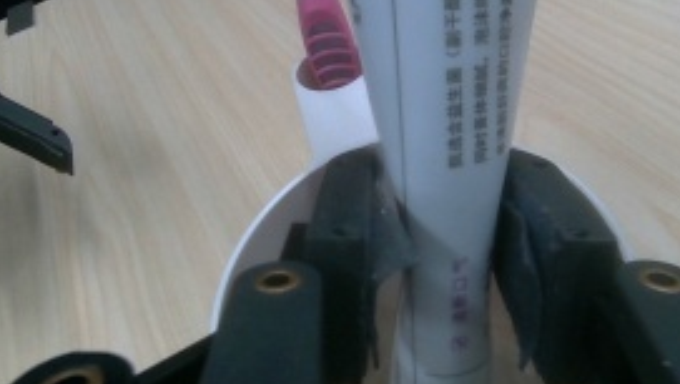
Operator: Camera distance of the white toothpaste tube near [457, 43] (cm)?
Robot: 6.2
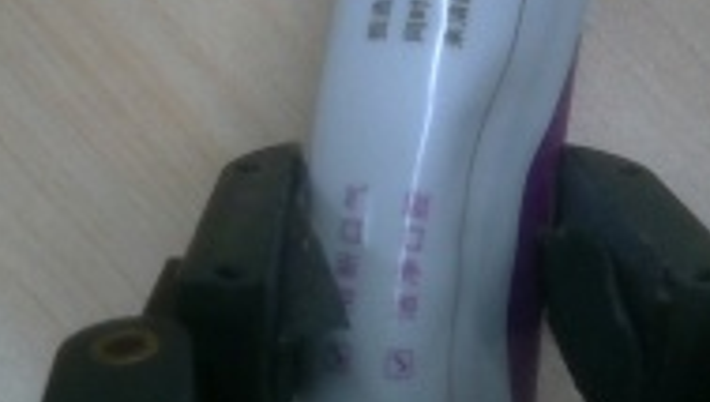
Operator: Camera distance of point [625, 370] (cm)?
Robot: 7.5
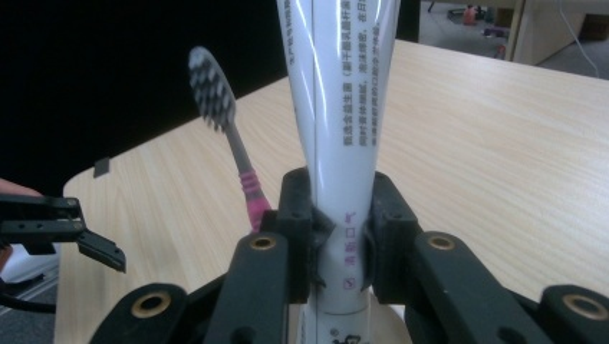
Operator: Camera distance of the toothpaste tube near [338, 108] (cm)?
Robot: 7.3
